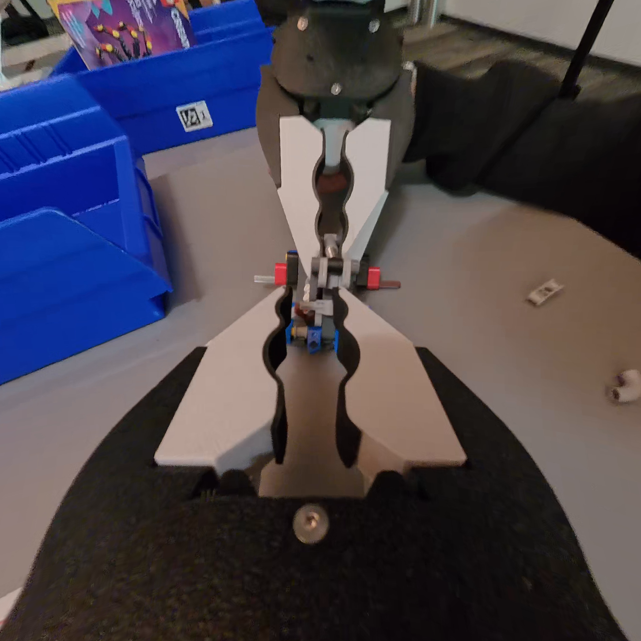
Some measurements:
> How far into the scene is pixel 549,29, counting from the camera?
(A) 2157 mm
(B) 3614 mm
A
> I'd like the distance from the camera to the small brick assembly @ 327,274.
(A) 149 mm
(B) 326 mm
A
> How much distance lies between the small brick assembly @ 327,274 and the purple box @ 126,27, point to point?
(A) 451 mm
(B) 2903 mm
(C) 1560 mm
(D) 839 mm
A
> For the log: distance between pixel 107,473 and pixel 549,29?
(A) 2128 mm
(B) 822 mm
(C) 1323 mm
(D) 3423 mm
D
